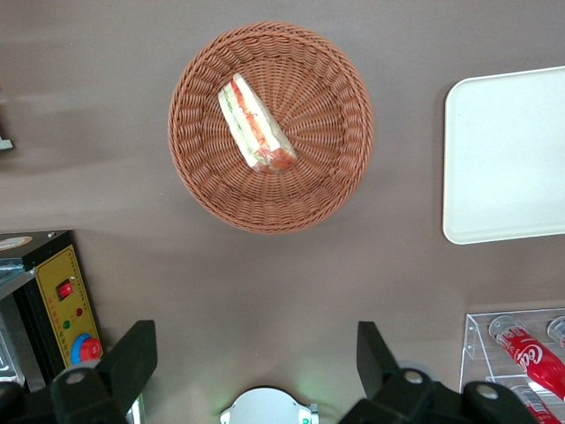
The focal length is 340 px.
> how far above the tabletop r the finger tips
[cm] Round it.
I'd estimate 41 cm.
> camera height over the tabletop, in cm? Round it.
It's 55 cm up.
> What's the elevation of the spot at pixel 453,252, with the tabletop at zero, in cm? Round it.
Its height is 0 cm.
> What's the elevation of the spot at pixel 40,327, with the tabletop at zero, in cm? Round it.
It's 13 cm up.
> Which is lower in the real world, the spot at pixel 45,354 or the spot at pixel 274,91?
It's the spot at pixel 274,91.
